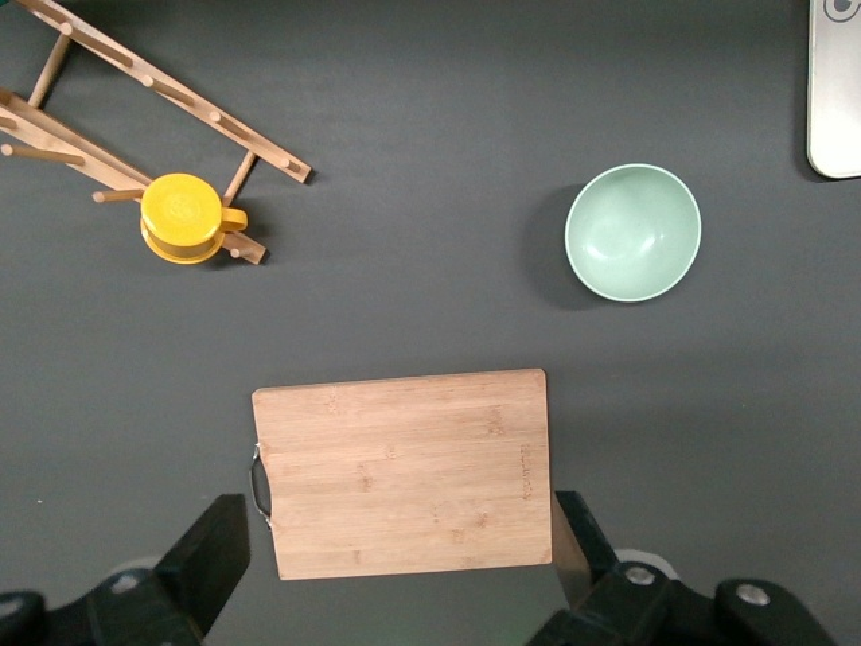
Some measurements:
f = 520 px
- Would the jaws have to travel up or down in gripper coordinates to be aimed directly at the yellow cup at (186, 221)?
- Up
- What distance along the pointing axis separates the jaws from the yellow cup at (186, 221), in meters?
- Roughly 0.312 meters
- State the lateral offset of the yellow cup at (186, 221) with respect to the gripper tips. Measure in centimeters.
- Left: 21.2 centimeters
